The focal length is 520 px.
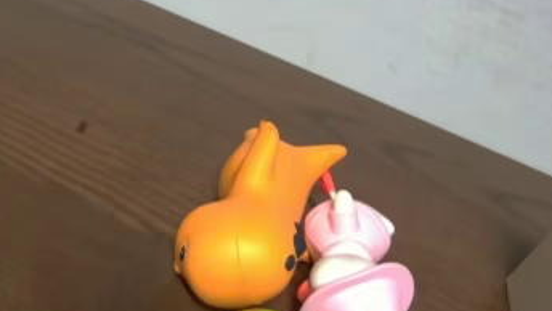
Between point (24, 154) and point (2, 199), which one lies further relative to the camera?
point (24, 154)

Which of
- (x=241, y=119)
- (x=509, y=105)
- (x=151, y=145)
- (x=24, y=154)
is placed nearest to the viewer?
(x=24, y=154)

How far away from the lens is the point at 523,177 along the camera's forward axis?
1.958 ft

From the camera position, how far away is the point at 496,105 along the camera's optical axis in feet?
1.971

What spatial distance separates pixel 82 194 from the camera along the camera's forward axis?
1.107ft

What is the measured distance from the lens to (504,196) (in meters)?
0.547

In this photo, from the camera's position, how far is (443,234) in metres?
0.452

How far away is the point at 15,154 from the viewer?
34.3cm

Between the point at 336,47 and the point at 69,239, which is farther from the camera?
the point at 336,47

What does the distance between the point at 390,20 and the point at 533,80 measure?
0.534 ft

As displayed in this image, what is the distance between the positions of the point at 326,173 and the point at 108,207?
153mm

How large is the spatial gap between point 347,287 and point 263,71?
34.2cm

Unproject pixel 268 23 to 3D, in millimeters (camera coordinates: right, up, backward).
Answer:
(-10, 153, -610)

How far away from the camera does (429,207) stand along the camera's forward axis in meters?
0.479

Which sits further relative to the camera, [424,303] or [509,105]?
[509,105]

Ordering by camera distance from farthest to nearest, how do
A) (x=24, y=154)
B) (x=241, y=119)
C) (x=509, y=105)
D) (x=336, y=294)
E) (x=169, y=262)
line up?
(x=509, y=105) → (x=241, y=119) → (x=24, y=154) → (x=169, y=262) → (x=336, y=294)

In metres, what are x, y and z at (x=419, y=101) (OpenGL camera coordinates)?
(0.162, 0.061, -0.617)

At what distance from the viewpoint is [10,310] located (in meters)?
0.254

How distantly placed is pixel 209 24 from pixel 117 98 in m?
0.220

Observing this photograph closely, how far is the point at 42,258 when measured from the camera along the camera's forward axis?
0.286 metres

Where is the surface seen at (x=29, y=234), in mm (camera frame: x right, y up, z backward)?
(-147, -47, -295)

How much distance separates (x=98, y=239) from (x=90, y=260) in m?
0.018

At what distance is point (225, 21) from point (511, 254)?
0.389 meters
